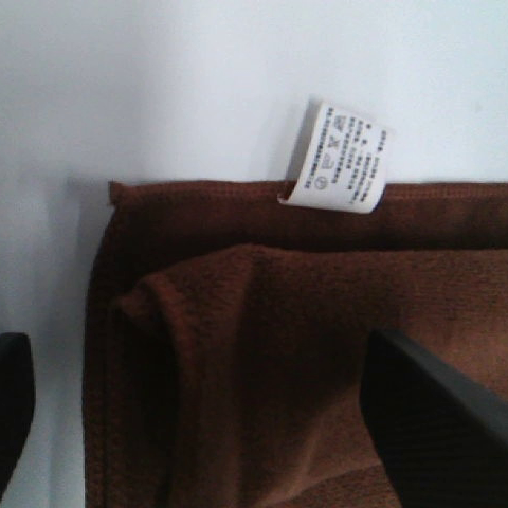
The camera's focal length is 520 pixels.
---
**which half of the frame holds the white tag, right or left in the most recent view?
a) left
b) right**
b

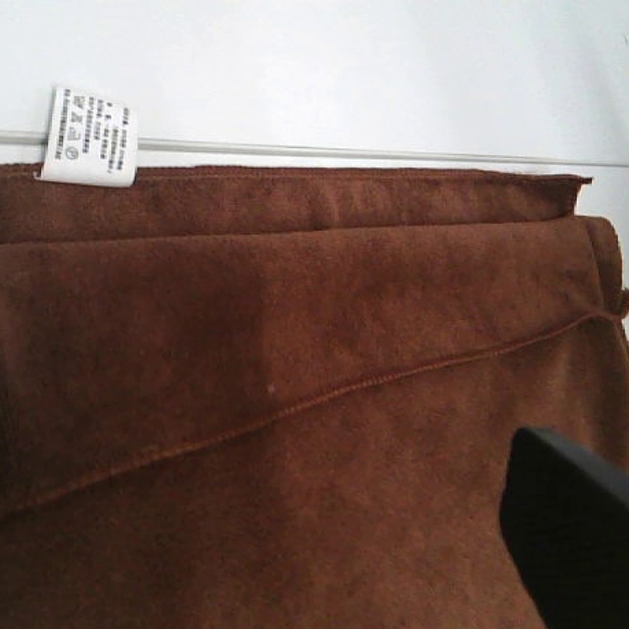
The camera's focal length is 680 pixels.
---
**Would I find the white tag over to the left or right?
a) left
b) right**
a

